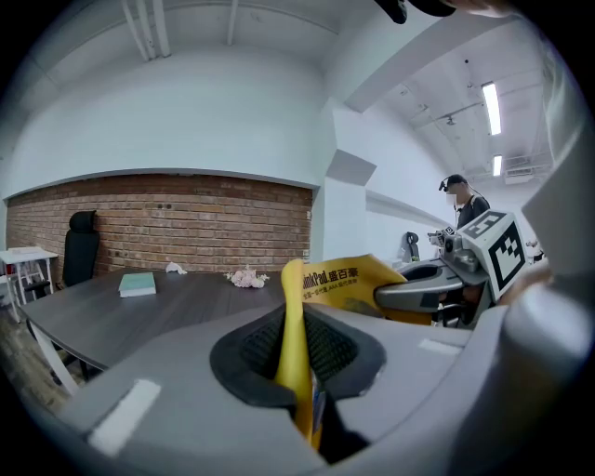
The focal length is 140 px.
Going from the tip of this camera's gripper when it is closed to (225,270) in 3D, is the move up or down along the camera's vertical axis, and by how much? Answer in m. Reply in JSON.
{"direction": "down", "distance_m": 0.193}

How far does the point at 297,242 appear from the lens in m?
1.102

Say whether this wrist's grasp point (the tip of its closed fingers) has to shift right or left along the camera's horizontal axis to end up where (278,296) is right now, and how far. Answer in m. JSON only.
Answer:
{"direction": "left", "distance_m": 0.081}

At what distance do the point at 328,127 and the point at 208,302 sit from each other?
1298 mm

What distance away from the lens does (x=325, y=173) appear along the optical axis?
0.957 m

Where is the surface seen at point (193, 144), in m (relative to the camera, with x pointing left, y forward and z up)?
(0.644, 0.694, 0.582)

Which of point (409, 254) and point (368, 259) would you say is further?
point (409, 254)

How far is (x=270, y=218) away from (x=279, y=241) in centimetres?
18.7

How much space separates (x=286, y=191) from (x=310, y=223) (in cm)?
32.2

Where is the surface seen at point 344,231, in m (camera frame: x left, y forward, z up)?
(-0.378, 1.017, 0.022)

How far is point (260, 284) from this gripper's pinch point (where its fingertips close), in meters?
0.655

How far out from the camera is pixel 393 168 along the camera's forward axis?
137.7cm

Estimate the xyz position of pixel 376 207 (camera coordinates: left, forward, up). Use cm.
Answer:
(-93.1, 144.7, 30.9)

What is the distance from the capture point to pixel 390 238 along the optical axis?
155.5 centimetres

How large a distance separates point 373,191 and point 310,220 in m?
0.707

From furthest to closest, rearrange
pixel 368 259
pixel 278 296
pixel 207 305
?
pixel 278 296
pixel 207 305
pixel 368 259

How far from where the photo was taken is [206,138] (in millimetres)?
722

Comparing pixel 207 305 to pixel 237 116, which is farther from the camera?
pixel 237 116

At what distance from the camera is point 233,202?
0.929m

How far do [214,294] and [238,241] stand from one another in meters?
0.439

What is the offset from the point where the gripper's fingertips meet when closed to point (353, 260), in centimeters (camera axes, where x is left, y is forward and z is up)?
(-6.3, 4.9, 2.2)

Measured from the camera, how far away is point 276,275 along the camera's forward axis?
3.084 ft

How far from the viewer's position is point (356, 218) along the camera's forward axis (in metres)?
1.063

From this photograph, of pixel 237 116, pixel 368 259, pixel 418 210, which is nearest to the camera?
pixel 368 259

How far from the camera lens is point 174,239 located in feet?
2.565

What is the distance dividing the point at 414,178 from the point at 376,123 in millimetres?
946
